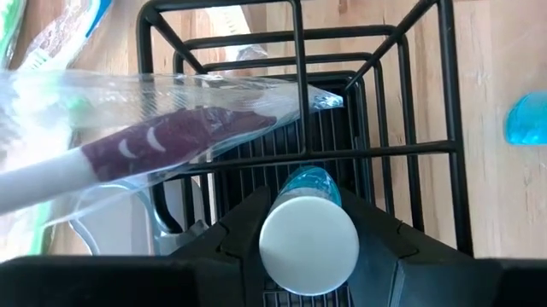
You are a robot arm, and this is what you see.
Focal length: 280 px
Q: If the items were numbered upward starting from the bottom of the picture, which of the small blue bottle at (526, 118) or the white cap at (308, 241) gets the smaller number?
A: the white cap
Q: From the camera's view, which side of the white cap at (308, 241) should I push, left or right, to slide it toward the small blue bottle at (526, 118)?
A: left
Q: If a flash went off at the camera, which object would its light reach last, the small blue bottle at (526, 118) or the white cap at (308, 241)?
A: the small blue bottle
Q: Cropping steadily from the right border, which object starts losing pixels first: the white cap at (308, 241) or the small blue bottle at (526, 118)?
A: the small blue bottle
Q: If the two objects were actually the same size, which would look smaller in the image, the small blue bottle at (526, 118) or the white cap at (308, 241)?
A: the small blue bottle
